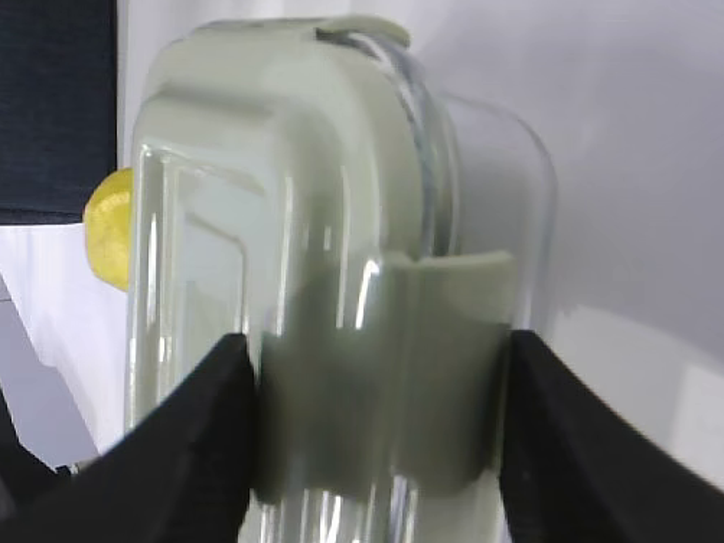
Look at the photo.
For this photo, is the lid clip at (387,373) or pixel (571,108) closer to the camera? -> lid clip at (387,373)
